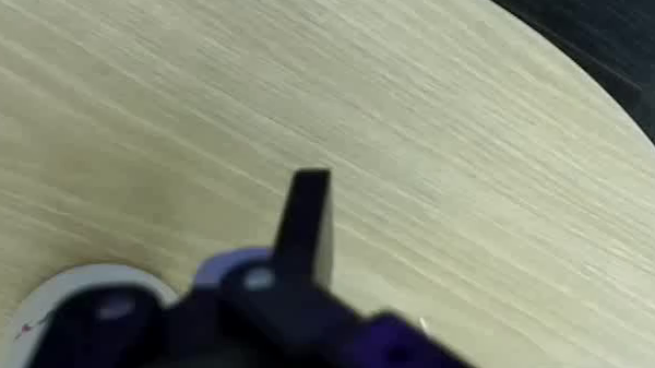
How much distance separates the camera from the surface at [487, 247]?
49.0 cm
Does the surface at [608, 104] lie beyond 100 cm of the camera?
Nope
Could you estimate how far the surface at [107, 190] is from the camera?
44.4 cm
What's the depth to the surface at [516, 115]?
47.2 cm
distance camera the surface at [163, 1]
42.7 cm
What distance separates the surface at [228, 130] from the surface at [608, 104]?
23.1 cm
